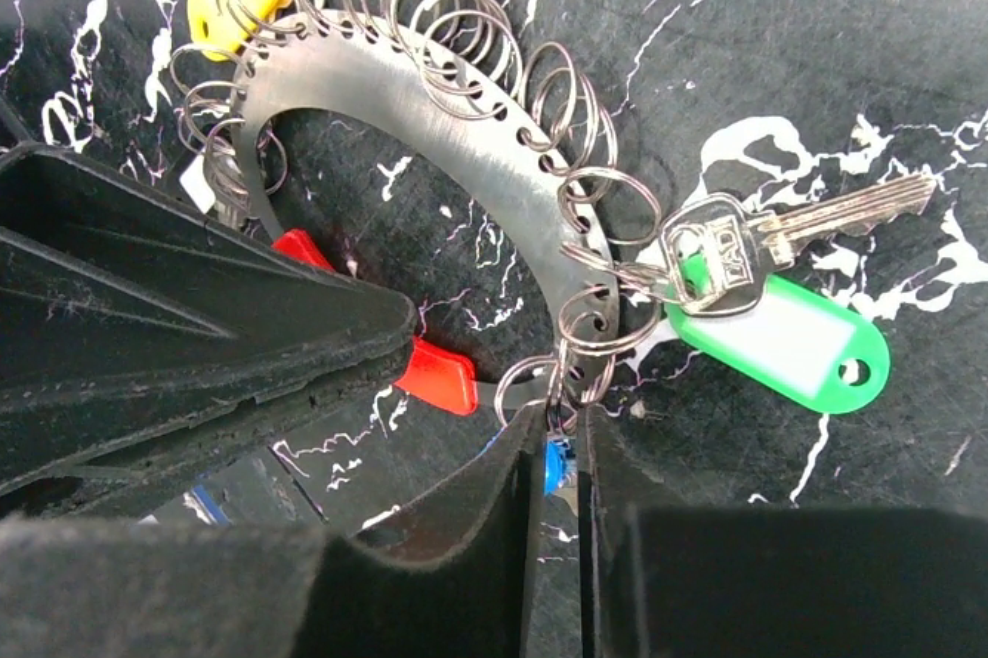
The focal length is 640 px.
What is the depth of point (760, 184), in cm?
12.9
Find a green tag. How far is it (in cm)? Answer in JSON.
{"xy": [800, 343], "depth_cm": 12.0}
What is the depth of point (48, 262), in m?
0.111
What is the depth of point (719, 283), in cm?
12.7
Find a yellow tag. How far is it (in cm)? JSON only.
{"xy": [218, 30], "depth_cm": 17.9}
